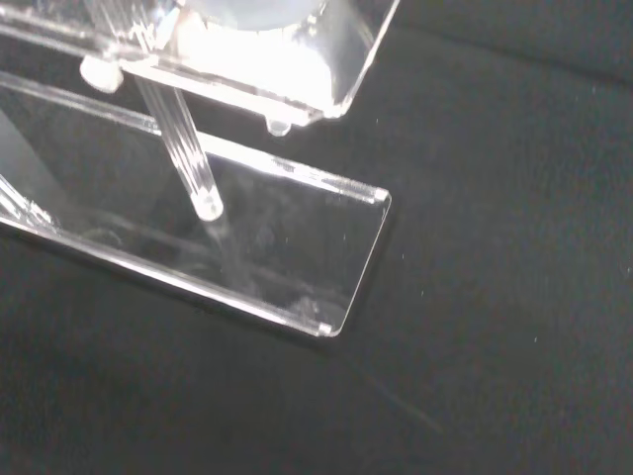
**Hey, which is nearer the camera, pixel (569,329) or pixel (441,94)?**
pixel (569,329)

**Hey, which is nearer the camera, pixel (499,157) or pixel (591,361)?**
pixel (591,361)

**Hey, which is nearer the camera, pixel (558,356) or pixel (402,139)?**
pixel (558,356)

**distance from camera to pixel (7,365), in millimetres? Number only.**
327

